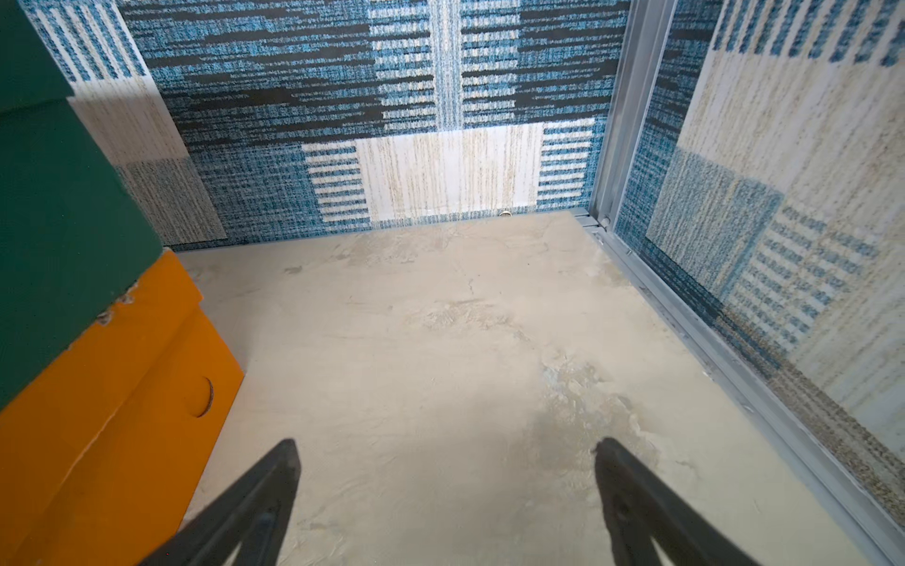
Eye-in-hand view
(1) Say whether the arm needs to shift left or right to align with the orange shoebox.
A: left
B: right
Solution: A
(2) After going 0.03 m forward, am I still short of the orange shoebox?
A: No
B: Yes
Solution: B
